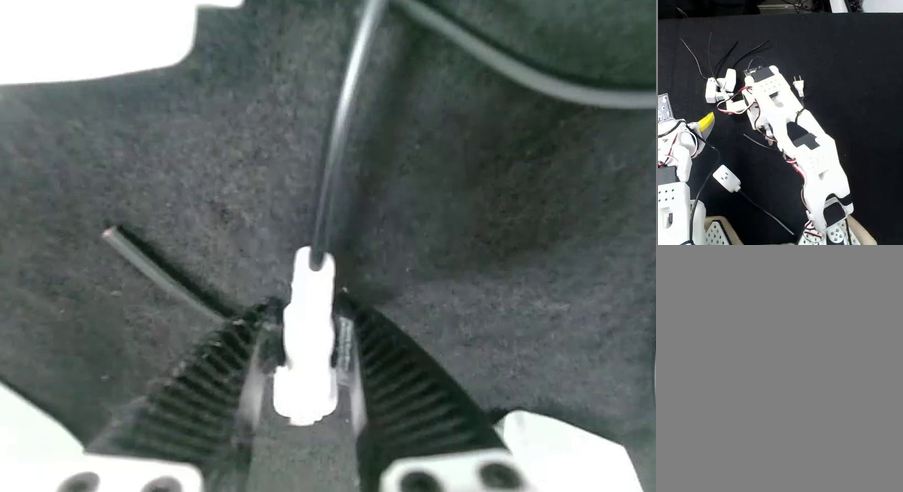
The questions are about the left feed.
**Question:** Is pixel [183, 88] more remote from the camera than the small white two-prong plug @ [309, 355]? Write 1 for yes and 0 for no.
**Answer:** 0

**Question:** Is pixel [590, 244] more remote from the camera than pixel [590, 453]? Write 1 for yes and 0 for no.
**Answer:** 0

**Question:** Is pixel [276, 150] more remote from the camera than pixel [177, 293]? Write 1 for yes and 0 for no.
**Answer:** 0

